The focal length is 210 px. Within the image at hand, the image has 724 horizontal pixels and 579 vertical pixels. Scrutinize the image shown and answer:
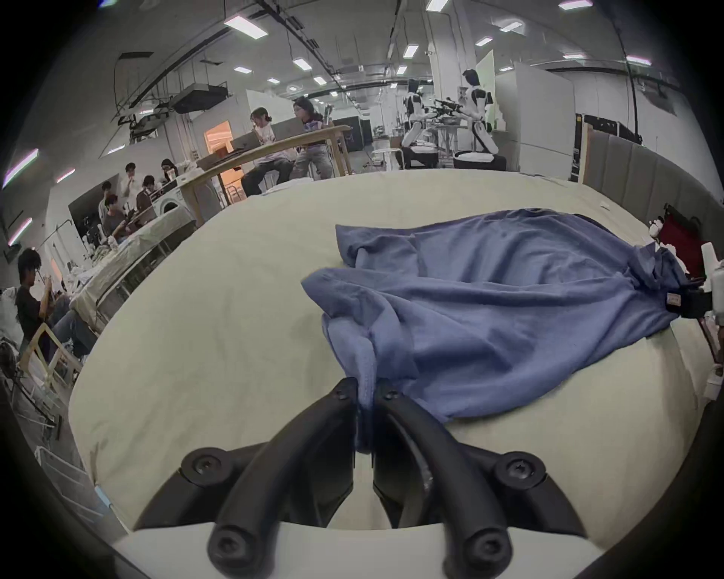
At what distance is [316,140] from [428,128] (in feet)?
8.309

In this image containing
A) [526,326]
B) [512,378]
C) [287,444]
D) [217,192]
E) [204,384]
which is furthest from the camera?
[217,192]

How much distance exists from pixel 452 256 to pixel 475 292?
9.3 centimetres

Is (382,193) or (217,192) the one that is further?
(217,192)

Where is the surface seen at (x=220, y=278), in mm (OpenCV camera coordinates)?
(-271, -22, 353)

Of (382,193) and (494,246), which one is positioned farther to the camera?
(382,193)

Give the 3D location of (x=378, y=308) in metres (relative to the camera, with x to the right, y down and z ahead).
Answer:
(0.013, 0.016, 0.179)

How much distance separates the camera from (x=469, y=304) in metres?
0.187

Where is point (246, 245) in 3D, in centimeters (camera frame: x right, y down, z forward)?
(-27.2, -10.4, 44.8)

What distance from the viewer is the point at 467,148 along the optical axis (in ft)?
8.751

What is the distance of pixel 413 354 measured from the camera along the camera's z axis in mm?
142

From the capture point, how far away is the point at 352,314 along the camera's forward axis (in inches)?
7.27

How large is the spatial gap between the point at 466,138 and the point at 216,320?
3795 millimetres

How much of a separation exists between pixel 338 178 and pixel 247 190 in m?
1.951

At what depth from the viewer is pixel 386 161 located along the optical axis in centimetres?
348.4

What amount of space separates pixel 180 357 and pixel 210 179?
2.665 m

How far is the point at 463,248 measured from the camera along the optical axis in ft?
0.903

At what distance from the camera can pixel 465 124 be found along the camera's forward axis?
2388 millimetres

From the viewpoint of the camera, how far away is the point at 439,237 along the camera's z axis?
0.306 meters

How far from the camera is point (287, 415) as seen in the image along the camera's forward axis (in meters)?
0.157

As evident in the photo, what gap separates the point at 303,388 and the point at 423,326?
0.390 ft

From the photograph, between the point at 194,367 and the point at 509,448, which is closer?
the point at 509,448

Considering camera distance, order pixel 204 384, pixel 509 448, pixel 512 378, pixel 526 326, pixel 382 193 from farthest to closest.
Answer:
1. pixel 382 193
2. pixel 204 384
3. pixel 526 326
4. pixel 512 378
5. pixel 509 448
